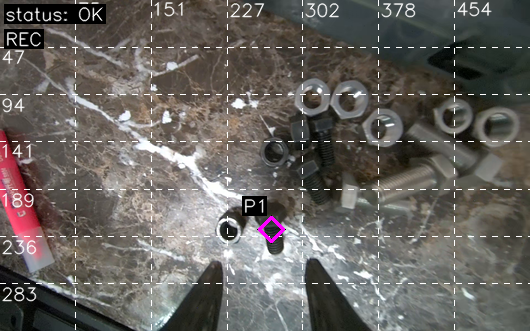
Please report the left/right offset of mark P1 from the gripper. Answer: Right by 6 mm
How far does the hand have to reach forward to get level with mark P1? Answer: 40 mm
